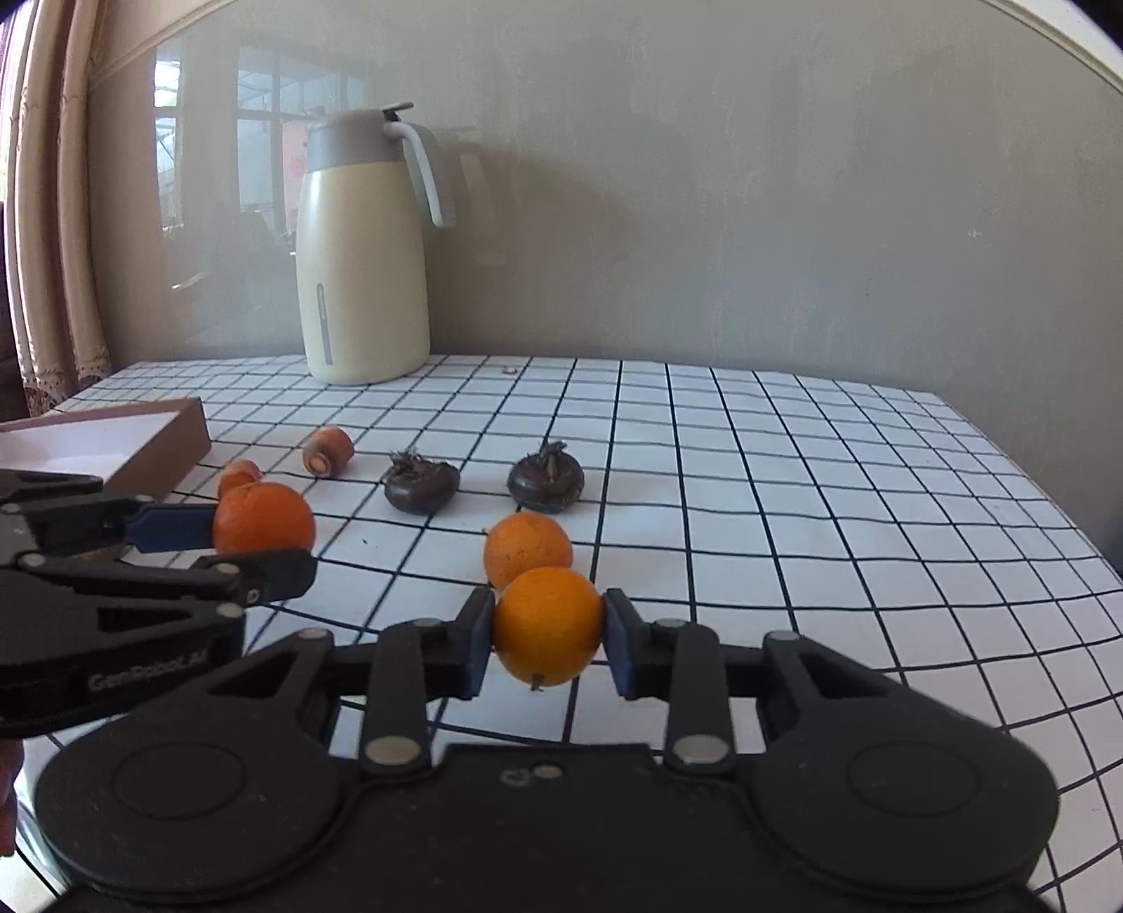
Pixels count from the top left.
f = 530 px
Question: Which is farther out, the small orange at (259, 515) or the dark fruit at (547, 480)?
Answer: the dark fruit

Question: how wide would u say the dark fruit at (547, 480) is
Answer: about 0.039 m

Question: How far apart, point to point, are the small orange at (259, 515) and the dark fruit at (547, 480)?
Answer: about 0.154 m

